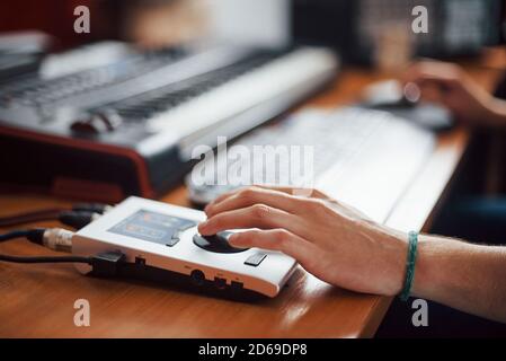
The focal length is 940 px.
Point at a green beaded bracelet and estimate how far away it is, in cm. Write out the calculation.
Pixel: (409, 265)
Endpoints: (405, 301), (414, 231)
Size in pixels = sqrt((414 - 405)^2 + (301 - 231)^2) = 71 px
Actual size: about 5.6 cm
Distance = focal length * actual size / size in pixels = 940 * 5.6 / 71 = 74.1 cm
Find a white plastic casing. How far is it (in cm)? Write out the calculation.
Pixel: (180, 251)
Endpoints: (79, 230), (289, 275)
Size in pixels = sqrt((289 - 79)^2 + (275 - 230)^2) = 215 px
Actual size: about 16.3 cm
Distance = focal length * actual size / size in pixels = 940 * 16.3 / 215 = 71.3 cm
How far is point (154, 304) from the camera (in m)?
0.703
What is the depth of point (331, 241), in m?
0.726
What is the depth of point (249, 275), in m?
0.694
